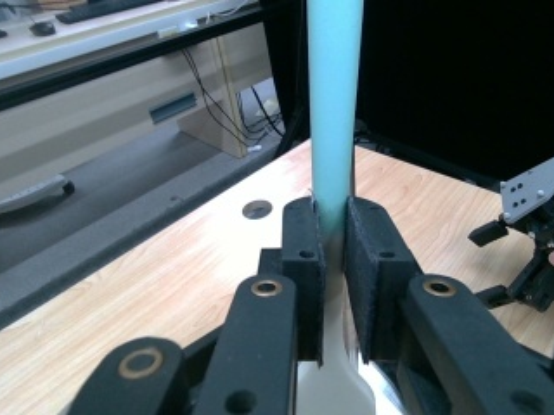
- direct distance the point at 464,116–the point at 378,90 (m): 0.30
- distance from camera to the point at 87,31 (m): 1.22
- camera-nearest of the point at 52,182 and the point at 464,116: point at 464,116
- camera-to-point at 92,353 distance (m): 0.44
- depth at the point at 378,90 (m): 1.24
